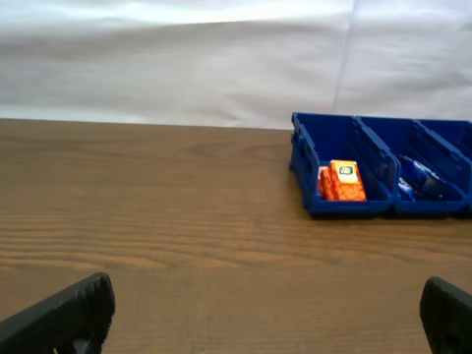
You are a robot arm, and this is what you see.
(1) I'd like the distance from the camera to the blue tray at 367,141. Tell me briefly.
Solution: I'd estimate 0.430 metres.
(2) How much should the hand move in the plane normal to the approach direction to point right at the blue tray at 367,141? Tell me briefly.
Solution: Go 0.122 metres right and 0.074 metres down.
